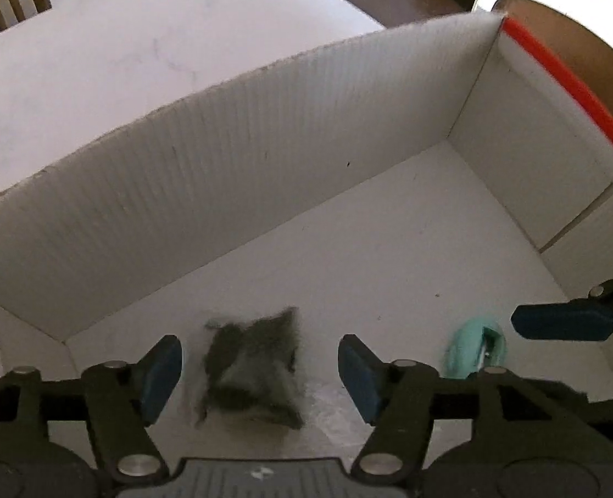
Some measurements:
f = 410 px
1. Roughly how far is pixel <320, 193> from the white cardboard box @ <265, 155> in the actual scene? Tell me briefly.
approx 0.06 metres
2. Under 0.08 metres from the camera, the white cardboard box @ <265, 155>?
No
3. Need to know the nearer one: pixel <506, 387> or pixel <463, 7>. Tell me briefly.
Pixel <506, 387> is nearer the lens.
4. From pixel <417, 371>, how far is pixel <1, 261>? Tell me briefly.
I'd say 0.14 metres.
